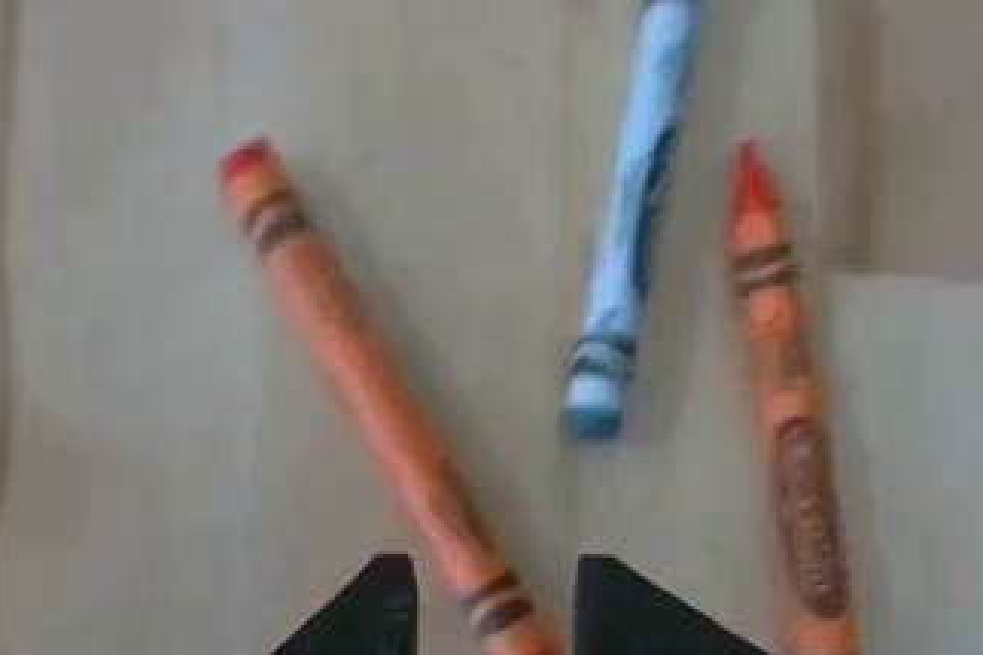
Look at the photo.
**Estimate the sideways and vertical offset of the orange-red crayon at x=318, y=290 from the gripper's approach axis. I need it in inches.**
Left: 0.9 inches, up: 1.1 inches

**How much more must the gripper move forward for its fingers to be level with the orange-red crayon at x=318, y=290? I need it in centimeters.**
3.9 centimeters

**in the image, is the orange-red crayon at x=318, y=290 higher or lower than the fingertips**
Higher

